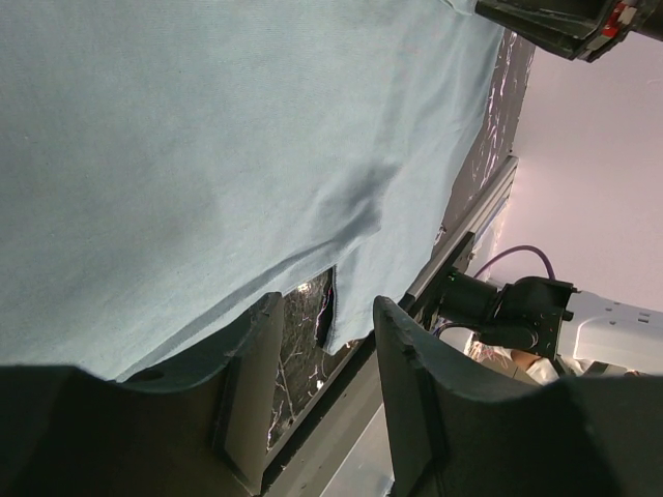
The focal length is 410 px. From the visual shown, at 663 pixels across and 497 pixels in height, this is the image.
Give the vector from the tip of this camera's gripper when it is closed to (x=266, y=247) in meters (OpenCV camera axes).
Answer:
(-0.032, -0.021, 0.057)

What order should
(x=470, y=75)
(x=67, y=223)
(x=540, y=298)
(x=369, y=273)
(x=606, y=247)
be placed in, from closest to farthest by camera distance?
(x=67, y=223) → (x=369, y=273) → (x=470, y=75) → (x=540, y=298) → (x=606, y=247)

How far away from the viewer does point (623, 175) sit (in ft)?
1.978

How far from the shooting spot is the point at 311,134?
0.668 feet

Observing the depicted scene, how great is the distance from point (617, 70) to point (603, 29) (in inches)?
14.04

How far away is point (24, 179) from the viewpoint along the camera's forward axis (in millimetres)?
110

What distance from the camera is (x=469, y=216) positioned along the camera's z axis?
0.536 metres

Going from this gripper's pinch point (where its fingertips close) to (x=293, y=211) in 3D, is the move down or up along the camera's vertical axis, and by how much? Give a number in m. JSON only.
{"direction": "up", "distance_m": 0.041}

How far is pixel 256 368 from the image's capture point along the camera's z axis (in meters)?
0.104

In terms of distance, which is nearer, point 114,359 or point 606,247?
point 114,359

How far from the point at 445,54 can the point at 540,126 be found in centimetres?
41.3

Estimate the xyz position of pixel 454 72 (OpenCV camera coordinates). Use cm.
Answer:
(9.8, -14.4, 32.3)

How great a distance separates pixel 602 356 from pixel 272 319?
410 mm

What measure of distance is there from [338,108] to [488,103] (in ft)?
0.941

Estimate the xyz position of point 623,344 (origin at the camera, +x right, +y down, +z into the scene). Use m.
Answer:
(0.282, 0.090, 0.389)

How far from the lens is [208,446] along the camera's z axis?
6.6cm

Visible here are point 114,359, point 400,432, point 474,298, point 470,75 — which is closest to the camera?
point 400,432

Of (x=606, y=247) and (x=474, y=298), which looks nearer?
(x=474, y=298)

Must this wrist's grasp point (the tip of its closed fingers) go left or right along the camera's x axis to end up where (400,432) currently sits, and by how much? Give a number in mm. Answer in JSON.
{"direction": "right", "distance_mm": 19}

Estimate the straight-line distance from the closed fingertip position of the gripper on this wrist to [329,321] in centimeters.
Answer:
15.5

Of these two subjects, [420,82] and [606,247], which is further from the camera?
[606,247]

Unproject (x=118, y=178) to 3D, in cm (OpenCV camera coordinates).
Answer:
(-7.0, -2.4, 13.1)

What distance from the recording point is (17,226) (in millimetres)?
112

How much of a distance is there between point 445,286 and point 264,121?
1.249 ft

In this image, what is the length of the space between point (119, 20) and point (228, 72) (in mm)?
42

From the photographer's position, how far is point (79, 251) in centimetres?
12.8

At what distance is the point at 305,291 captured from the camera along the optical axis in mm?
256
